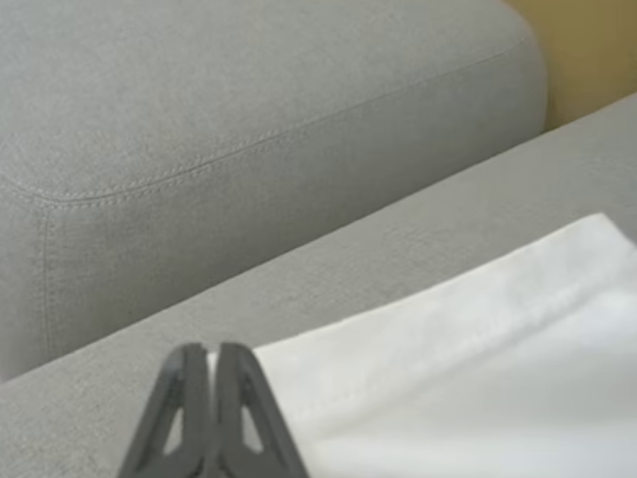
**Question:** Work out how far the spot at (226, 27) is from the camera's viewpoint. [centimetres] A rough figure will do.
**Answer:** roughly 57 cm

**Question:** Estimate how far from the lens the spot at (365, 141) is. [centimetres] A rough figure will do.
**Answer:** roughly 57 cm

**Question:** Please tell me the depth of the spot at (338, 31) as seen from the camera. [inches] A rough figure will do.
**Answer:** roughly 23 in

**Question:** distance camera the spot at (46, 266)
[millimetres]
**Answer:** roughly 447 mm

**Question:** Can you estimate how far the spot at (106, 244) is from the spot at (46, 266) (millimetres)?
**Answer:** roughly 45 mm

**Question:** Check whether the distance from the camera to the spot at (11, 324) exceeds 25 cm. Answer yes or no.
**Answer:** yes

